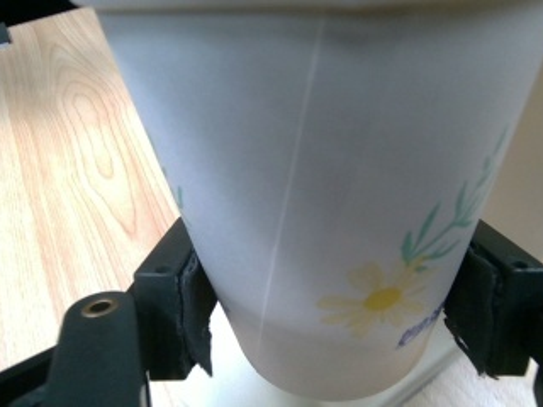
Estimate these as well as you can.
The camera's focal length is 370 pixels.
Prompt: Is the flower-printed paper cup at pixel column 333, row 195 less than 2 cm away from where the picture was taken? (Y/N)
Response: N

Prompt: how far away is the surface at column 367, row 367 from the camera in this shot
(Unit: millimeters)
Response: 73 mm or so.

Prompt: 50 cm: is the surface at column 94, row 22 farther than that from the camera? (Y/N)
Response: N

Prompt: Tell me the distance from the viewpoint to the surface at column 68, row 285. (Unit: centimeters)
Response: Depth: 17.2 cm.

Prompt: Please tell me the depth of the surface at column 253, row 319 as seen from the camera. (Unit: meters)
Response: The depth is 0.068 m.

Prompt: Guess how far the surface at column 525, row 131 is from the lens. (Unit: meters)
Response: Depth: 0.087 m.

